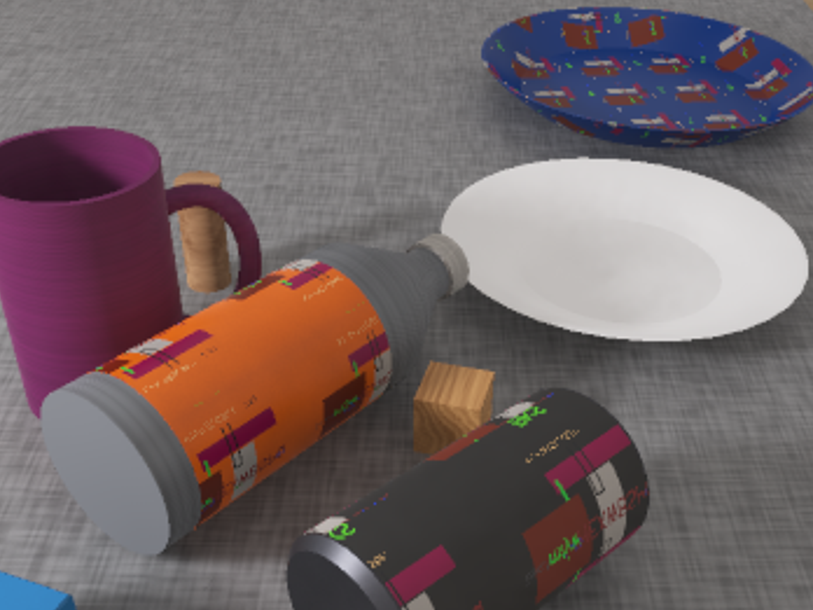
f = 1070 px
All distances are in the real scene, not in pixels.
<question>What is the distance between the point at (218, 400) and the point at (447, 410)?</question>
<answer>99 millimetres</answer>
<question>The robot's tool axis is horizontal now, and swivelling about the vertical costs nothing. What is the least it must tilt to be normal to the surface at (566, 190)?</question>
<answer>64 degrees</answer>
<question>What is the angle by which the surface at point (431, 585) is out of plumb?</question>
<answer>49 degrees</answer>
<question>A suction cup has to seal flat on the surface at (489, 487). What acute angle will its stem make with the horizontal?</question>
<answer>76 degrees</answer>
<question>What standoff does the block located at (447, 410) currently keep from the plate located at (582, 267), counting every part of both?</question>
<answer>56 millimetres</answer>
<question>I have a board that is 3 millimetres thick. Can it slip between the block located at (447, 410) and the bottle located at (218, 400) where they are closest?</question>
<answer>yes</answer>
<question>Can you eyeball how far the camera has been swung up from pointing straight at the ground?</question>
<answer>57 degrees</answer>
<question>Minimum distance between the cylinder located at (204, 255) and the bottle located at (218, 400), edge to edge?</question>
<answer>72 millimetres</answer>
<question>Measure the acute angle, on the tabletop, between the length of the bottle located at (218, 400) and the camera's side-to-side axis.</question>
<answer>50 degrees</answer>
